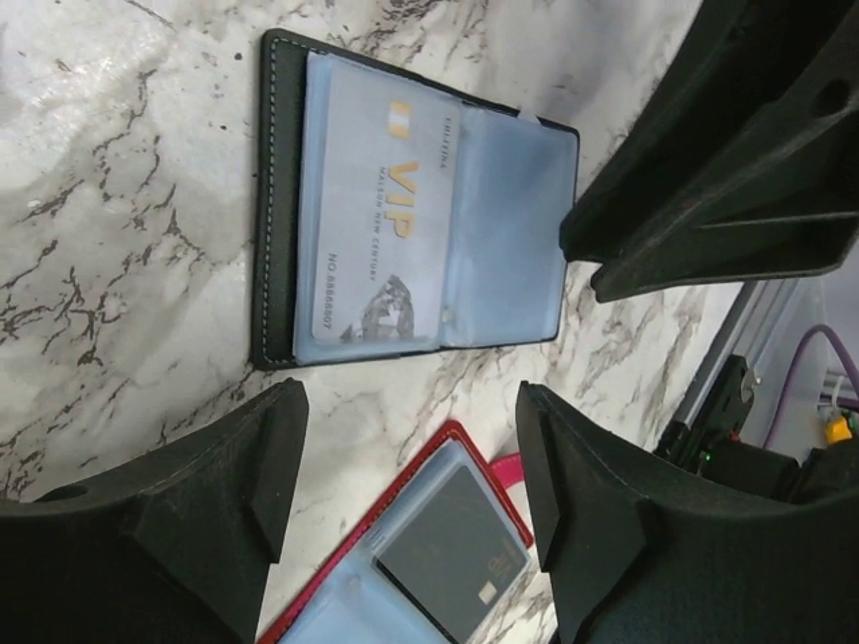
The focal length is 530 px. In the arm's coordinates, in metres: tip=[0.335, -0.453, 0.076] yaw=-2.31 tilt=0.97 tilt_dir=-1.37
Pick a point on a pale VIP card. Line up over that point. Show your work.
Pale VIP card: at (392, 137)
Where the gripper would land: (331, 369)
Error right in the image ≈ 0.021 m
Error up in the image ≈ 0.078 m
Image right, in the arm's axes = (cos(yaw), sin(yaw)) = (cos(-2.31), sin(-2.31)) = (-0.674, -0.739)
Image up, in the arm's axes = (-sin(yaw), cos(yaw)) = (0.739, -0.674)
Move = error right × image right + error up × image up = 0.021 × (-0.674, -0.739) + 0.078 × (0.739, -0.674) = (0.043, -0.068) m
Target = tip + move = (0.335, -0.453) + (0.043, -0.068) = (0.378, -0.521) m
Distance to move = √(0.043² + (-0.068)²) = 0.080 m
Lined up already (within 0.02 m)? 0.080 ≥ 0.02, so no
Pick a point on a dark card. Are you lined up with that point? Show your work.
Dark card: at (454, 557)
Where the gripper would land: (331, 369)
Error right in the image ≈ 0.058 m
Error up in the image ≈ -0.095 m
Image right, in the arm's axes = (cos(yaw), sin(yaw)) = (cos(-2.31), sin(-2.31)) = (-0.674, -0.739)
Image up, in the arm's axes = (-sin(yaw), cos(yaw)) = (0.739, -0.674)
Move = error right × image right + error up × image up = 0.058 × (-0.674, -0.739) + (-0.095) × (0.739, -0.674) = (-0.109, 0.021) m
Target = tip + move = (0.335, -0.453) + (-0.109, 0.021) = (0.226, -0.432) m
Distance to move = √((-0.109)² + 0.021²) = 0.111 m
Lined up (within 0.02 m)? 0.111 ≥ 0.02, so no
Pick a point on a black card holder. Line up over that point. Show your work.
Black card holder: at (287, 50)
Where the gripper would land: (331, 369)
Error right in the image ≈ -0.015 m
Error up in the image ≈ 0.099 m
Image right, in the arm's axes = (cos(yaw), sin(yaw)) = (cos(-2.31), sin(-2.31)) = (-0.674, -0.739)
Image up, in the arm's axes = (-sin(yaw), cos(yaw)) = (0.739, -0.674)
Move = error right × image right + error up × image up = -0.015 × (-0.674, -0.739) + 0.099 × (0.739, -0.674) = (0.083, -0.056) m
Target = tip + move = (0.335, -0.453) + (0.083, -0.056) = (0.418, -0.509) m
Distance to move = √(0.083² + (-0.056)²) = 0.100 m
Lined up already (within 0.02 m)? 0.100 ≥ 0.02, so no
